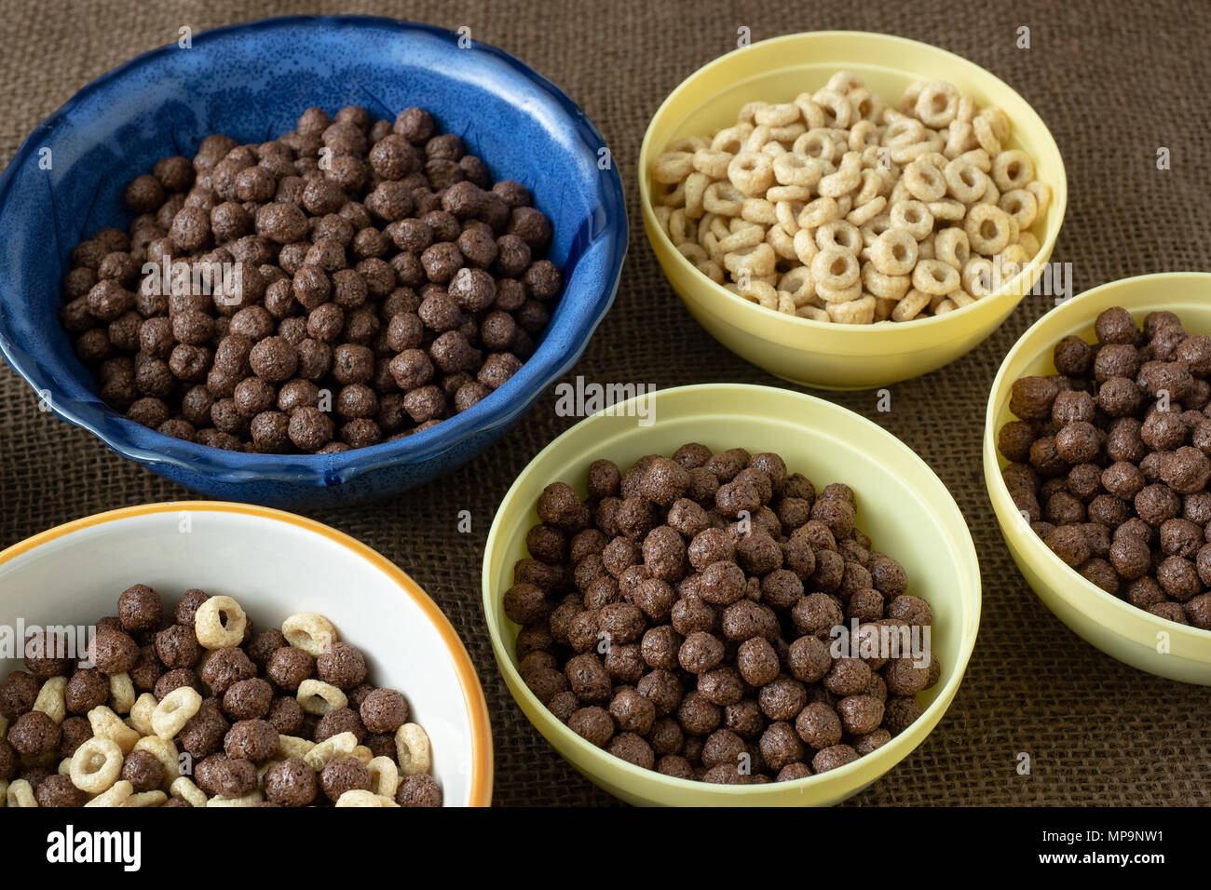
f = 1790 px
1. Depth to the point at (31, 621), please.
Around 45.7 centimeters
2. Tell me how far into the scene the yellow plastic bowl at (810, 453) sits, measured from the camera.
Around 51.3 centimeters
3. Estimate the distance between the camera and the point at (251, 74).
Around 55.3 centimeters
4. Give the 3D distance separating the point at (251, 74) and the yellow plastic bowl at (810, 453).
Around 20.9 centimeters
5. The second yellow bowl at (814, 337) is how far from the camera?
Around 51.9 centimeters
6. the depth at the point at (22, 479)?
Around 53.5 centimeters
7. Camera-to-point at (771, 162) range?
Around 54.6 centimeters
